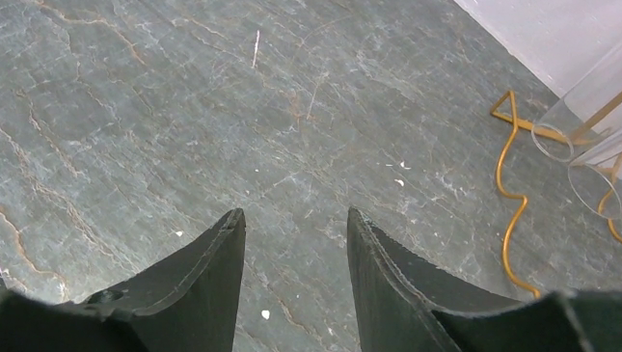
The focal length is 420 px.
(1) How far does the spot at (487, 36) lie from the point of view of this shot? Answer in a sentence.
Solution: The depth is 661mm.
(2) What's the distance from my viewpoint to the spot at (528, 86)? Tell me briefly.
Solution: Somewhere near 619mm.
(3) Find the distance between the spot at (27, 109) and the camera. Answer in a sentence.
Solution: It's roughly 366mm from the lens.
(4) The spot at (27, 109) from the spot at (166, 311), distance? Answer in a sentence.
Solution: It comes to 393mm.
(5) If you measured from the camera, how much farther would the spot at (389, 20) be than the spot at (365, 156)? Answer in a sentence.
Solution: The spot at (389, 20) is farther by 152mm.
(6) From this vantage point, how far off is the spot at (166, 311)? Tell me briefly.
Solution: Looks like 62mm.
(7) Give me the depth of the spot at (108, 263). Answer in a sentence.
Solution: The depth is 319mm.
(8) Distance of the spot at (108, 263) relative to the spot at (365, 156)? Answer in a sentence.
Solution: It comes to 269mm.
